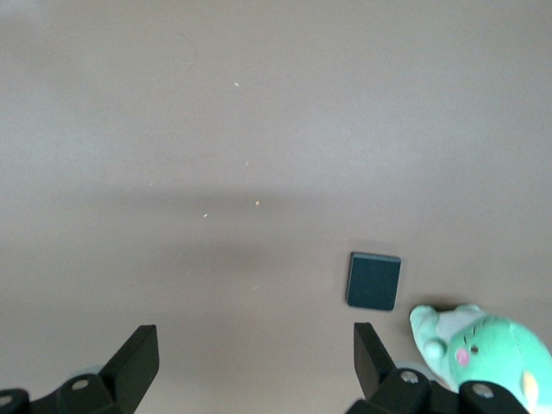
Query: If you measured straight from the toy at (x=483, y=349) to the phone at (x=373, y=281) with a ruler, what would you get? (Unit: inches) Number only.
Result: 6.8
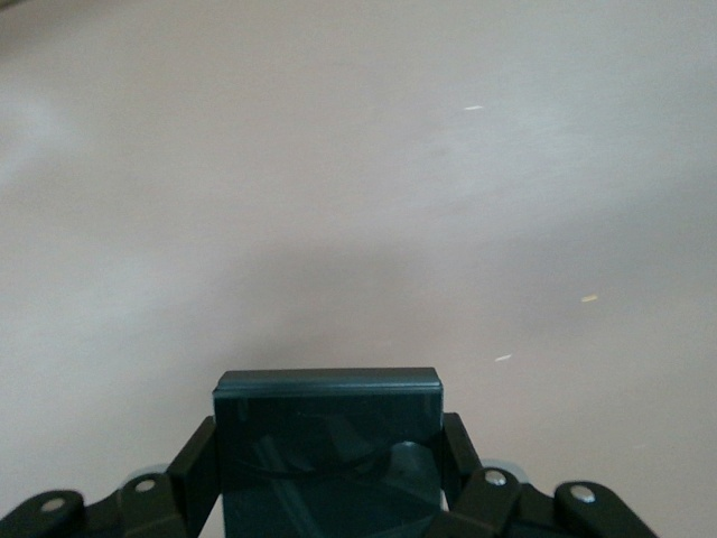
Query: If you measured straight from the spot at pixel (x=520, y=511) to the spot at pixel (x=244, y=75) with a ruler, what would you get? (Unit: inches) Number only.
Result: 13.8
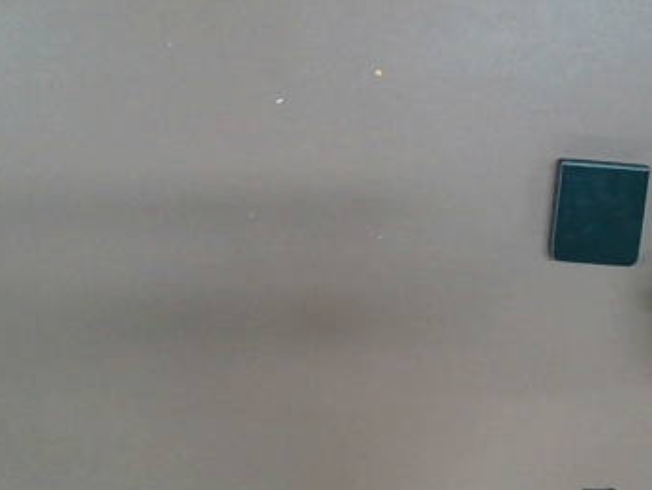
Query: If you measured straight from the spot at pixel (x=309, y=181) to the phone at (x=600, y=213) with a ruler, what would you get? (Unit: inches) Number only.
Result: 9.4
